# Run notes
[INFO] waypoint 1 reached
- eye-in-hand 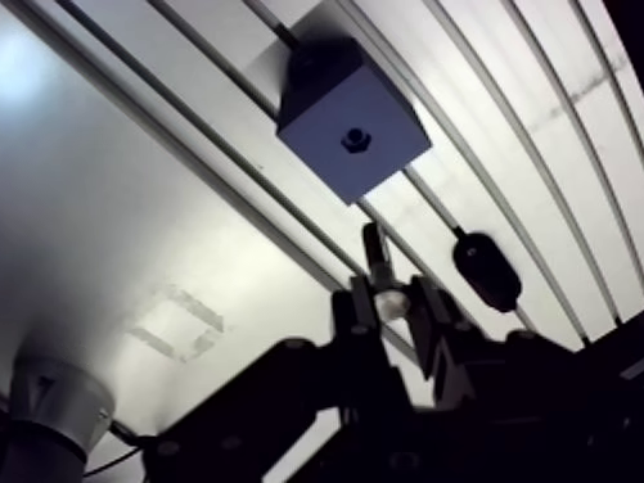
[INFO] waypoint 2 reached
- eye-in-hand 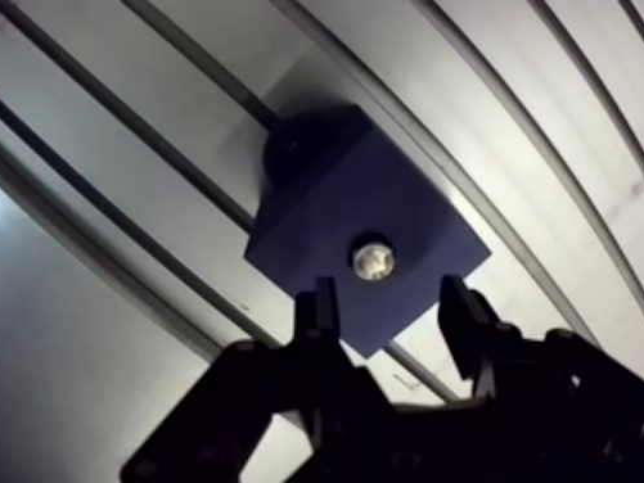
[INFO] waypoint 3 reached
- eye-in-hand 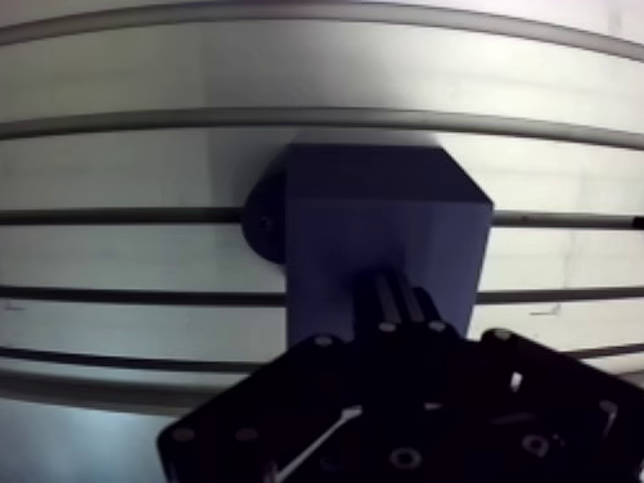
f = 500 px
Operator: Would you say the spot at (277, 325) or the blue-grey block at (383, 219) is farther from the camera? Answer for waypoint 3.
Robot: The spot at (277, 325)
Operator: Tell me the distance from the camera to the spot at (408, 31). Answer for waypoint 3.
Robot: 206 millimeters
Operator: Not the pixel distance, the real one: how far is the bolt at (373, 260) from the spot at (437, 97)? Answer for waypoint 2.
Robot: 102 millimeters
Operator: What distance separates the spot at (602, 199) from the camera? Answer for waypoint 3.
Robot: 247 millimeters
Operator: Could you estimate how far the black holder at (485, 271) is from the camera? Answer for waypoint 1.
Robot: 455 millimeters
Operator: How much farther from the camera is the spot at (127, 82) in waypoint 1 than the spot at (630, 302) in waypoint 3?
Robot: 75 millimeters
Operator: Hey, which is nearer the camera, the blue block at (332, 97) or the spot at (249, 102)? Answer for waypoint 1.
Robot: The blue block at (332, 97)
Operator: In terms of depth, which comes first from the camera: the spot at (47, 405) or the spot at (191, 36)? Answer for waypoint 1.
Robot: The spot at (191, 36)
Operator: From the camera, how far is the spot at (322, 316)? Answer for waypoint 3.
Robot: 186 millimeters
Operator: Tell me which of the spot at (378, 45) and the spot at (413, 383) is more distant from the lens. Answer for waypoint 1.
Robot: The spot at (413, 383)
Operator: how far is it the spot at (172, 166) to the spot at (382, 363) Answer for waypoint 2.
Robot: 175 millimeters
